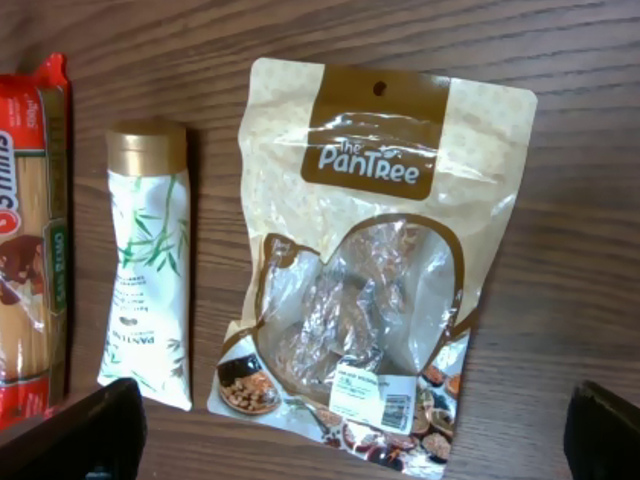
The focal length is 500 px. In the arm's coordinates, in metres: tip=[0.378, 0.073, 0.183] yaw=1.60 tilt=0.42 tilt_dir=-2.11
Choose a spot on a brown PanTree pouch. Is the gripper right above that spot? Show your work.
Brown PanTree pouch: pixel (384, 150)
Going straight down, the gripper lands at: (472, 227)
Offset right in the picture ≈ -0.047 m
Offset up in the picture ≈ 0.039 m
Picture right, in the arm's axes = (cos(yaw), sin(yaw)) = (cos(1.60), sin(1.60)) = (-0.029, 1.000)
Picture up, in the arm's axes = (-sin(yaw), cos(yaw)) = (-1.000, -0.029)
Move = offset right × picture right + offset up × picture up = -0.047 × (-0.029, 1.000) + 0.039 × (-1.000, -0.029) = (-0.038, -0.048) m
Goal = tip + move = (0.378, 0.073) + (-0.038, -0.048) = (0.340, 0.025) m
Distance to move = √((-0.038)² + (-0.048)²) = 0.061 m
Lined up (within 0.02 m)? 0.061 ≥ 0.02, so no
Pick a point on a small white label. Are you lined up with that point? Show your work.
Small white label: pixel (372, 398)
Going straight down, the gripper lands at: (472, 227)
Offset right in the picture ≈ -0.050 m
Offset up in the picture ≈ -0.102 m
Picture right, in the arm's axes = (cos(yaw), sin(yaw)) = (cos(1.60), sin(1.60)) = (-0.029, 1.000)
Picture up, in the arm's axes = (-sin(yaw), cos(yaw)) = (-1.000, -0.029)
Move = offset right × picture right + offset up × picture up = -0.050 × (-0.029, 1.000) + (-0.102) × (-1.000, -0.029) = (0.103, -0.047) m
Goal = tip + move = (0.378, 0.073) + (0.103, -0.047) = (0.481, 0.026) m
Distance to move = √(0.103² + (-0.047)²) = 0.113 m
Lined up (within 0.02 m)? 0.113 ≥ 0.02, so no
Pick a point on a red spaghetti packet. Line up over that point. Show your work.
Red spaghetti packet: pixel (6, 108)
Going straight down, the gripper lands at: (472, 227)
Offset right in the picture ≈ -0.305 m
Offset up in the picture ≈ 0.062 m
Picture right, in the arm's axes = (cos(yaw), sin(yaw)) = (cos(1.60), sin(1.60)) = (-0.029, 1.000)
Picture up, in the arm's axes = (-sin(yaw), cos(yaw)) = (-1.000, -0.029)
Move = offset right × picture right + offset up × picture up = -0.305 × (-0.029, 1.000) + 0.062 × (-1.000, -0.029) = (-0.053, -0.307) m
Goal = tip + move = (0.378, 0.073) + (-0.053, -0.307) = (0.325, -0.234) m
Distance to move = √((-0.053)² + (-0.307)²) = 0.312 m
Lined up before moving (within 0.02 m)? 0.312 ≥ 0.02, so no
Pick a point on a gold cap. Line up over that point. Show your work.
Gold cap: pixel (145, 142)
Going straight down, the gripper lands at: (472, 227)
Offset right in the picture ≈ -0.190 m
Offset up in the picture ≈ 0.042 m
Picture right, in the arm's axes = (cos(yaw), sin(yaw)) = (cos(1.60), sin(1.60)) = (-0.029, 1.000)
Picture up, in the arm's axes = (-sin(yaw), cos(yaw)) = (-1.000, -0.029)
Move = offset right × picture right + offset up × picture up = -0.190 × (-0.029, 1.000) + 0.042 × (-1.000, -0.029) = (-0.036, -0.191) m
Goal = tip + move = (0.378, 0.073) + (-0.036, -0.191) = (0.342, -0.118) m
Distance to move = √((-0.036)² + (-0.191)²) = 0.194 m
Lined up before moving (within 0.02 m)? 0.194 ≥ 0.02, so no
